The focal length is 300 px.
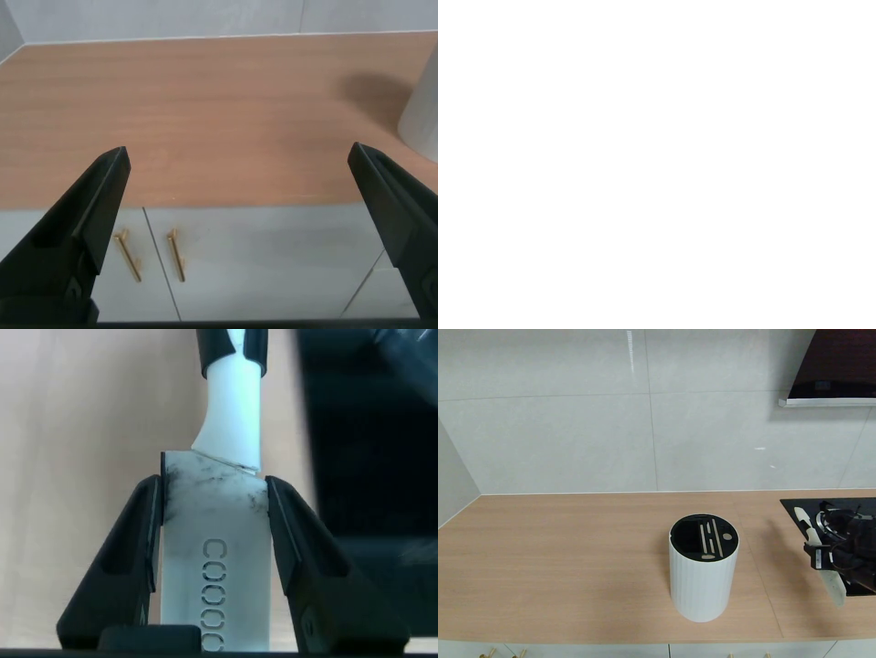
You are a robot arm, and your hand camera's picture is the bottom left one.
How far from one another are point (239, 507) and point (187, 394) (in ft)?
0.478

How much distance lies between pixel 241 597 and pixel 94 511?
129mm

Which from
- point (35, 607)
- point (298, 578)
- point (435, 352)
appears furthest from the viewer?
point (435, 352)

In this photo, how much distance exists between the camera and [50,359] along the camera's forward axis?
9.13 inches

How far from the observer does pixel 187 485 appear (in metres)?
0.120

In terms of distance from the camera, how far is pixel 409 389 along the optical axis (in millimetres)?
248

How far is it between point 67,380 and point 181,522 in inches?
7.26

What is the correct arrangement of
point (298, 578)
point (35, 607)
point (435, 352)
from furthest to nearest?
point (435, 352), point (35, 607), point (298, 578)

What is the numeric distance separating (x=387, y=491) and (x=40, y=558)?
24.6 centimetres

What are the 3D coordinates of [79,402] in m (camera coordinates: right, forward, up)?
(-0.110, 0.223, 0.071)

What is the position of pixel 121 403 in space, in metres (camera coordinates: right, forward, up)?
(-0.076, 0.226, 0.071)

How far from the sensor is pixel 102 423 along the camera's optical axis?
8.64 inches

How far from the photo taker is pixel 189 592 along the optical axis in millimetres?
116

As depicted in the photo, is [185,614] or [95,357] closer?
[185,614]

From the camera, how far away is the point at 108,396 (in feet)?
0.744

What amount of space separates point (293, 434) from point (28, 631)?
0.226 meters

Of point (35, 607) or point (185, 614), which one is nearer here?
point (185, 614)

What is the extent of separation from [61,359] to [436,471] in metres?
0.305

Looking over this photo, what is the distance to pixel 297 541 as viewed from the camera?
9.5 cm

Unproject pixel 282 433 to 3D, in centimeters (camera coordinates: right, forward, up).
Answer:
(4.8, 23.2, 4.6)

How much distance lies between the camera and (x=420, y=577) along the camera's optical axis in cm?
21.0

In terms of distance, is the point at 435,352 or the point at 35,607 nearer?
the point at 35,607

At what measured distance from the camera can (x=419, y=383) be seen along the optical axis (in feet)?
0.818
